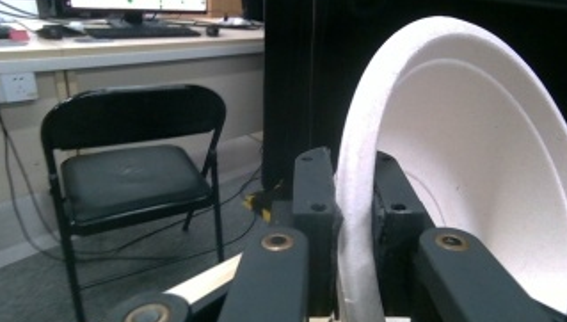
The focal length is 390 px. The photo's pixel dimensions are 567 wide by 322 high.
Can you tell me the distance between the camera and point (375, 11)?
57.46 inches

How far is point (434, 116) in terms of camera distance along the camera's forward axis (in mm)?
180

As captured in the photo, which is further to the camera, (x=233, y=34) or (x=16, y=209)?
(x=233, y=34)

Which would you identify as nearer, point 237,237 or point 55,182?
point 55,182

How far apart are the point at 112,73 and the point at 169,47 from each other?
230mm

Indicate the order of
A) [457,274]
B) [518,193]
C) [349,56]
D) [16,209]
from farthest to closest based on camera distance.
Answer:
[349,56] → [16,209] → [518,193] → [457,274]

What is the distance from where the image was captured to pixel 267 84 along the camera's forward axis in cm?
155.8

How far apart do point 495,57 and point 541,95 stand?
0.032 metres

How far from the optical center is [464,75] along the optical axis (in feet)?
0.564

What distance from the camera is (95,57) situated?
1317mm

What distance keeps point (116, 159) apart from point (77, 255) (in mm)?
444

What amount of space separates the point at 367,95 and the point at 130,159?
133.4 cm

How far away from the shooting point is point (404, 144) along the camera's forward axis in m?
0.180

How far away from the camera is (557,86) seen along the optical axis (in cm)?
109.8

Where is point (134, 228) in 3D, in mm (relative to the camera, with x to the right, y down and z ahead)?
(-618, 280, 1640)

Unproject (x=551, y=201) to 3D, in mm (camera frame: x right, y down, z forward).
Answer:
(133, 20, 183)

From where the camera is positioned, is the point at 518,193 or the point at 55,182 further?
the point at 55,182

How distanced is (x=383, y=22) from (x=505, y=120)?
4.584 feet

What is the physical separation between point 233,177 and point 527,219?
6.524 ft

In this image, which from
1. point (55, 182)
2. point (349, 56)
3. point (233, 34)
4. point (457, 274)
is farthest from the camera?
point (233, 34)

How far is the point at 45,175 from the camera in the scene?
4.470ft

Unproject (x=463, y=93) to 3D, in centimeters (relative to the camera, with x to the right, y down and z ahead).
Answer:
(8.5, -3.2, 17.6)

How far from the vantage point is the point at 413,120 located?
0.177 m
